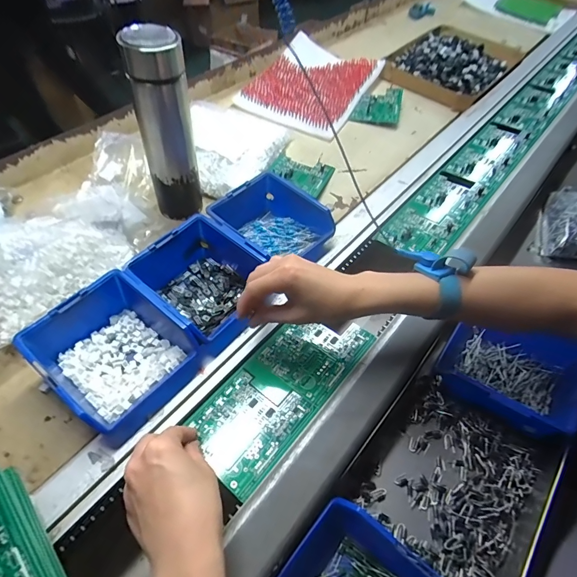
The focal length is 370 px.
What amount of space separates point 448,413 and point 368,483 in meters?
0.12

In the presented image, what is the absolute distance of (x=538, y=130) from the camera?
0.70 metres

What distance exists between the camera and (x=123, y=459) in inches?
13.16

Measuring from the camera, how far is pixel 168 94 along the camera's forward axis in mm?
419

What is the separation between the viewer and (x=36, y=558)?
264 millimetres

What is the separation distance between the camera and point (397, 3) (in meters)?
1.06

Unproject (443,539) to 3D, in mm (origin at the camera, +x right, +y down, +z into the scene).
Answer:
(145, 234, 339)

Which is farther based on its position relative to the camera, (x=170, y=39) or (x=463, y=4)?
(x=463, y=4)

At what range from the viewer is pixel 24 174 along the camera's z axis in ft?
1.81

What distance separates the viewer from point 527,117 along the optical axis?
28.33 inches

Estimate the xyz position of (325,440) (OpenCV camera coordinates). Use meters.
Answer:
(0.035, 0.142, 0.341)

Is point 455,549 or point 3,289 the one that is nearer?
point 455,549

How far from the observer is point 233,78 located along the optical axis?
2.525 feet

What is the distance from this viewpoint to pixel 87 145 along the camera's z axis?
1.951 feet

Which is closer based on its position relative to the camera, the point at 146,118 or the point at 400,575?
the point at 400,575

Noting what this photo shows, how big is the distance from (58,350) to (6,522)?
0.16 meters

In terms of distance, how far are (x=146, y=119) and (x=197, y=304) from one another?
22.0cm

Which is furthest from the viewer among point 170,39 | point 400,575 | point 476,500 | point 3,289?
point 3,289

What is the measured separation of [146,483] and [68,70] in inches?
87.42

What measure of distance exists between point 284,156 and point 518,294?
16.98 inches

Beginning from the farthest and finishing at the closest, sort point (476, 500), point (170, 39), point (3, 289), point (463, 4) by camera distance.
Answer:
point (463, 4), point (3, 289), point (170, 39), point (476, 500)

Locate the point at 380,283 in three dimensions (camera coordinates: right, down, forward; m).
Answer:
(0.087, -0.004, 0.351)

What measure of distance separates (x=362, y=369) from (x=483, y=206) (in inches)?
13.67
